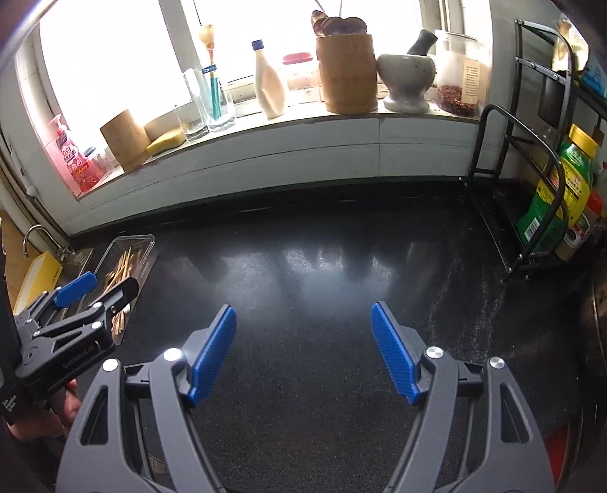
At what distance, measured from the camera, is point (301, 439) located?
0.697 feet

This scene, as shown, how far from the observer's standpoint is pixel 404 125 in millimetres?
332

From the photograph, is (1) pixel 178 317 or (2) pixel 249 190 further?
(2) pixel 249 190

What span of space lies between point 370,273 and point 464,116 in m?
0.338

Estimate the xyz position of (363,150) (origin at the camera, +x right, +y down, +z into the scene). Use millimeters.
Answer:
(105, -176, 381)

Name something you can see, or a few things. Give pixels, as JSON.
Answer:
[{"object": "black wire rack", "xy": [520, 182]}, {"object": "green bottle", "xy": [576, 187]}]

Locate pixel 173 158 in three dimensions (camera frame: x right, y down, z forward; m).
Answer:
(-0.273, -0.188, 0.400)

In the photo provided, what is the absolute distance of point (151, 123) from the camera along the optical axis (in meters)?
0.395

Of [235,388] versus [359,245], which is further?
[359,245]

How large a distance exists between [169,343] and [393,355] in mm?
371

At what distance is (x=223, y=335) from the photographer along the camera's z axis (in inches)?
3.90

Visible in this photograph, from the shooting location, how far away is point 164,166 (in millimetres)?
414

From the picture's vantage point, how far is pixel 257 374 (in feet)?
0.906

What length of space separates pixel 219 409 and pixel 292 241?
0.985ft

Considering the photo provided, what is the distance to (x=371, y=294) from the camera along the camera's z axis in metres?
0.322

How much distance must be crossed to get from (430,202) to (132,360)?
0.652 meters

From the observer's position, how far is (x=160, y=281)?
1.336 ft

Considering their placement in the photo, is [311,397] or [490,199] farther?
[490,199]
